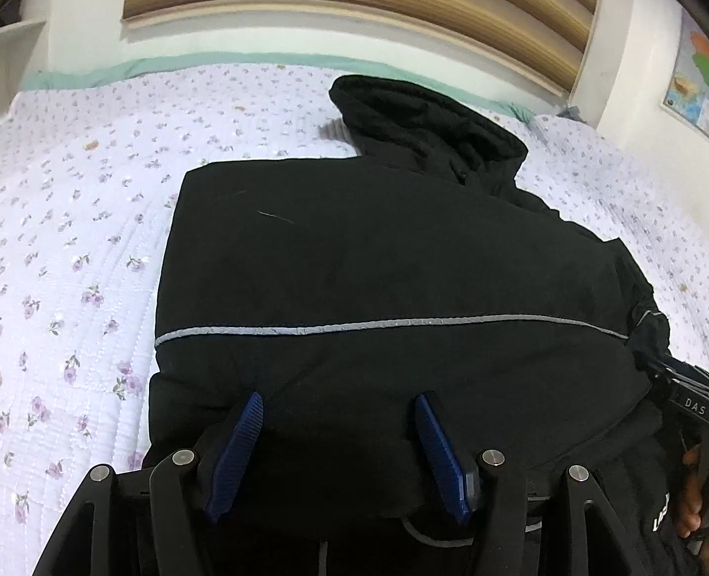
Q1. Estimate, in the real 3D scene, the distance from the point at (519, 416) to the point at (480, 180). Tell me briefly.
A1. Around 26 cm.

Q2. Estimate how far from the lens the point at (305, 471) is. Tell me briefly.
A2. About 9 cm.

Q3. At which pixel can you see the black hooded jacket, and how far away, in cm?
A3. (372, 254), 15 cm

